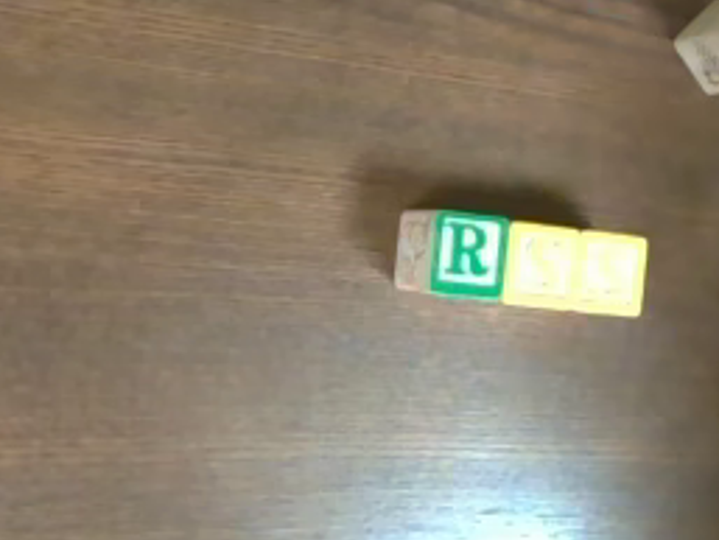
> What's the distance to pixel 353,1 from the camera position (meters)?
Roughly 0.339 m from the viewpoint.
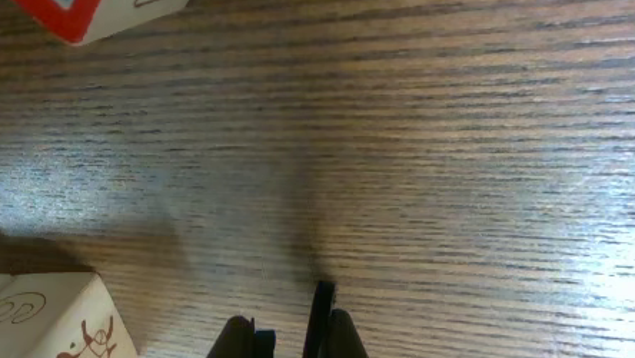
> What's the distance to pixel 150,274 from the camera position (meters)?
Roughly 0.110 m from the viewpoint.
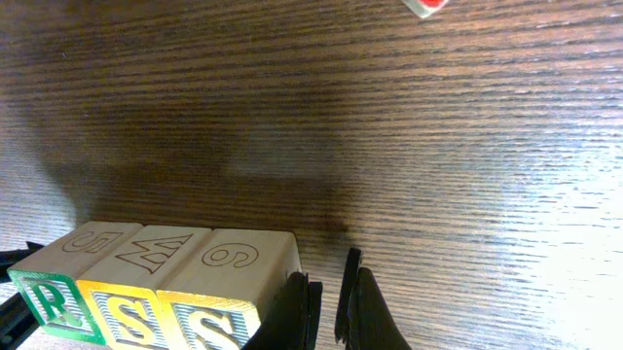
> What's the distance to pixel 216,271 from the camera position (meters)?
Roughly 0.089 m from the viewpoint.
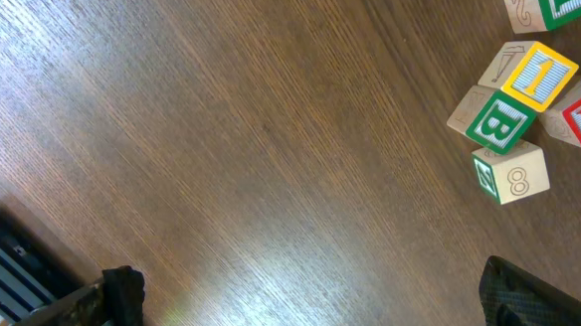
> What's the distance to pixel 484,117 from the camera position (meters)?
Roughly 0.185 m from the viewpoint.
